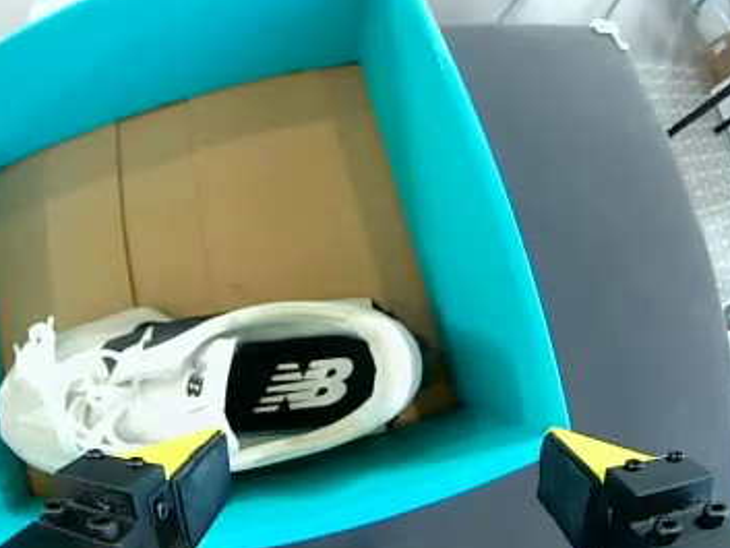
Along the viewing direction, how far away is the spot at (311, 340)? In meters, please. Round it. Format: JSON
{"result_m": 0.26}
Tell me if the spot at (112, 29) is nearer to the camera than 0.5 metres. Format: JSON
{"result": true}
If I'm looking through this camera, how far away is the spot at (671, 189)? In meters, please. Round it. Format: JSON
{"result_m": 0.36}
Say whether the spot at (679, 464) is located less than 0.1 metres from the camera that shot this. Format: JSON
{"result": true}
